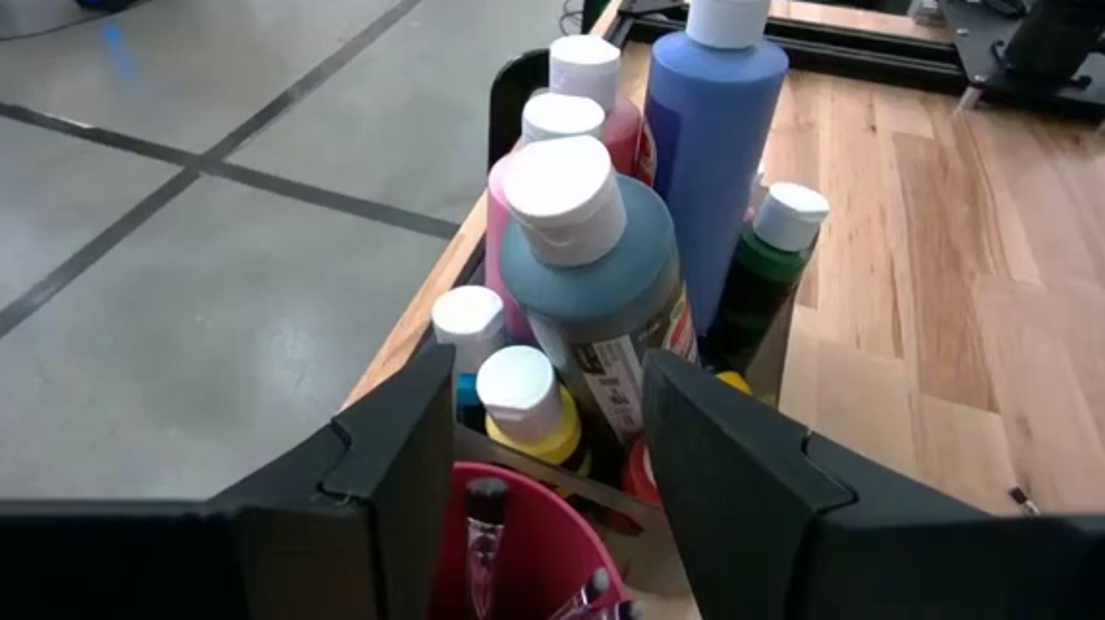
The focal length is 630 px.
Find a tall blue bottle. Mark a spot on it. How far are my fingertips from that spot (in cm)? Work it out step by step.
Where the fingertips would meet: pixel (552, 387), depth ≈ 11.0 cm
Tall blue bottle: pixel (719, 68), depth ≈ 22.1 cm
Ahead = object depth - fingertip depth = 22.1 - 11.0 = 11.1 cm
Right of the fingertips ≈ 7.0 cm
Down from the fingertips ≈ -9.3 cm
Distance = sqrt(ahead^2 + right^2 + down^2) = sqrt(11.1^2 + 7.0^2 + (-9.3)^2) = 16.1 cm
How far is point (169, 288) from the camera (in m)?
1.58
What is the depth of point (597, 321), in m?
0.17
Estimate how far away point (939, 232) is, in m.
0.43
